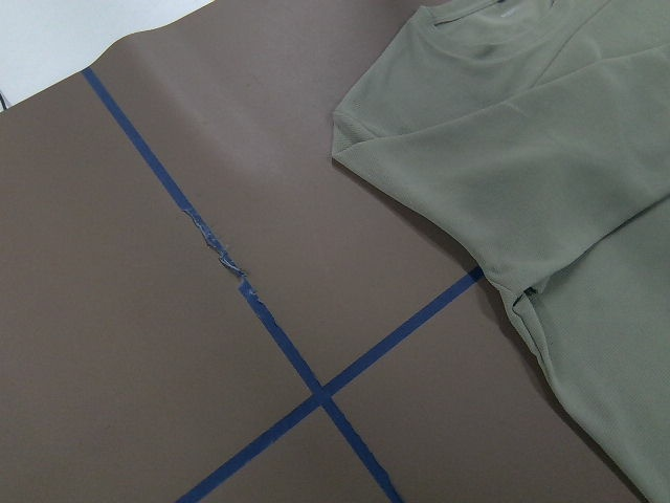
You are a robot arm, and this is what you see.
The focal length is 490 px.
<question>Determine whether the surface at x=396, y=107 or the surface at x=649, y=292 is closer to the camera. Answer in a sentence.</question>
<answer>The surface at x=396, y=107 and the surface at x=649, y=292 differ in depth, and the closer of them is the surface at x=649, y=292.</answer>
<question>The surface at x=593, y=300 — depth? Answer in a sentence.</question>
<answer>In this image, the depth of the surface at x=593, y=300 is roughly 0.414 metres.</answer>
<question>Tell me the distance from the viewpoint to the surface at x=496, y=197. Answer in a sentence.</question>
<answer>From the viewpoint of this photo, the surface at x=496, y=197 is 0.446 metres away.</answer>
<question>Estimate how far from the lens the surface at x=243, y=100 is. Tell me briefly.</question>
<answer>The depth at the surface at x=243, y=100 is 0.481 metres.</answer>
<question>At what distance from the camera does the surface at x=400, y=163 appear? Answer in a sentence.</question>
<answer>From the viewpoint of this photo, the surface at x=400, y=163 is 0.457 metres away.</answer>
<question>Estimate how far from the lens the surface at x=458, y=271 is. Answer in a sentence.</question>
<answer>The range from the camera to the surface at x=458, y=271 is 0.421 metres.</answer>
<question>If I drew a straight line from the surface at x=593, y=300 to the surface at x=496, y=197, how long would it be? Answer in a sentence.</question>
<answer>The 3D distance between the surface at x=593, y=300 and the surface at x=496, y=197 comes to 0.120 metres.</answer>
